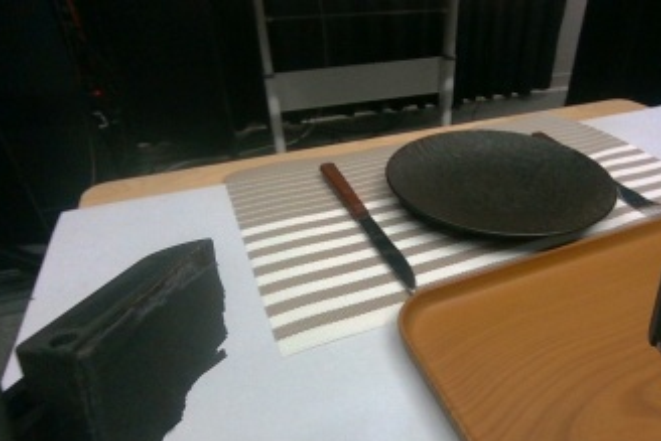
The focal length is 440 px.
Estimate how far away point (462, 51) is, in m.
2.31
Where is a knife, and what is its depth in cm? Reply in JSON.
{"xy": [367, 222], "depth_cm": 36.9}
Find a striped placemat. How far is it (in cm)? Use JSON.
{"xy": [311, 262], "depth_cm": 33.5}
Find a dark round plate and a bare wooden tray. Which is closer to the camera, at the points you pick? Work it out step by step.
Dark round plate: at (502, 182), depth ≈ 42.6 cm
Bare wooden tray: at (561, 363), depth ≈ 25.4 cm
Comparison: 25.4 < 42.6
Closer: bare wooden tray
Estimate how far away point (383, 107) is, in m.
2.40
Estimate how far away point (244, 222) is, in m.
0.38
